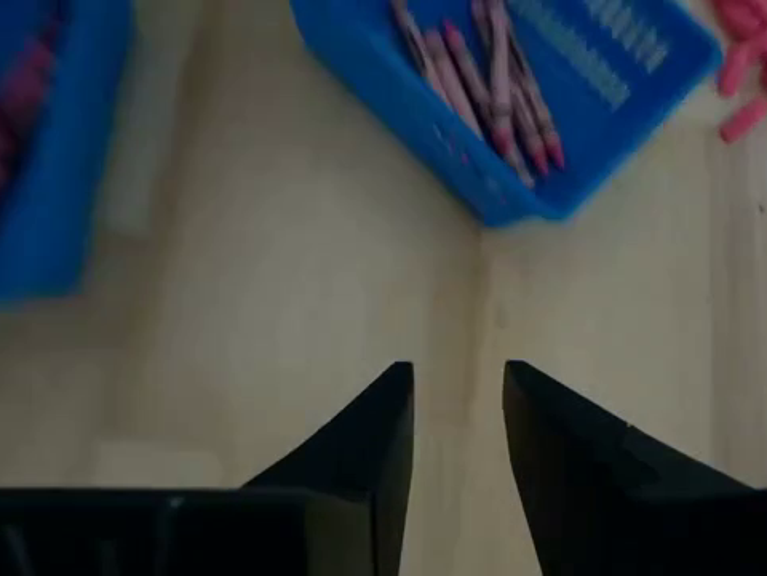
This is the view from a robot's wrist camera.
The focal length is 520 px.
From the wrist camera, does the blue tray at (x=29, y=261) show up left or right of the gripper? Answer: Left
Report the horizontal and vertical correction that brings the gripper in line with the slotted blue plastic basket at (x=622, y=53). A rough figure will do. Answer: Right: 81 mm, up: 73 mm
Quick check: fingertips to the blue tray at (x=29, y=261), along the approach axis, how far? A rough figure will do. Answer: Approx. 41 mm
How far ahead, along the approach direction, is the slotted blue plastic basket at (x=622, y=53) from the gripper fingers? A rough figure will do. Answer: Approx. 153 mm
